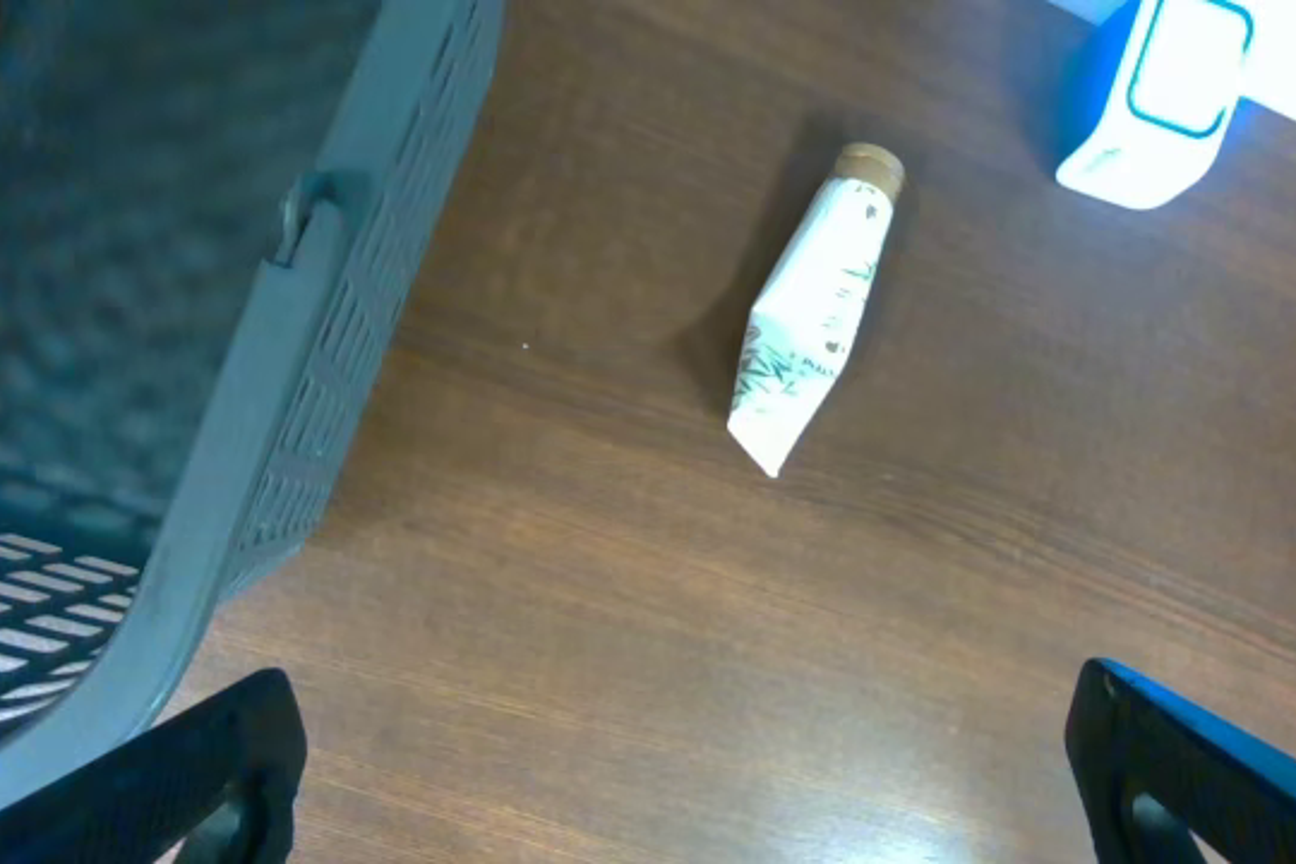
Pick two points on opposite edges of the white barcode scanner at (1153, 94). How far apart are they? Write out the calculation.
True span ~ 10.3 cm
Edges: (1082, 70), (1229, 121)
Span in pixels = sqrt((1229 - 1082)**2 + (121 - 70)**2) = 156 px
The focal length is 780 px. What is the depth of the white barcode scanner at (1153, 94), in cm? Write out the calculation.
Depth = focal length * true span / span in pixels = 780 * 10.3 / 156 = 51.5 cm
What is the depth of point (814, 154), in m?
0.537
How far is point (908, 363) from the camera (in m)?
0.531
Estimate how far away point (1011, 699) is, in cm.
51.4
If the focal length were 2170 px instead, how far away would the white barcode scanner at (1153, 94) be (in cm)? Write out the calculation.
Depth = focal length * true span / span in pixels = 2170 * 10.3 / 156 = 143.3 cm
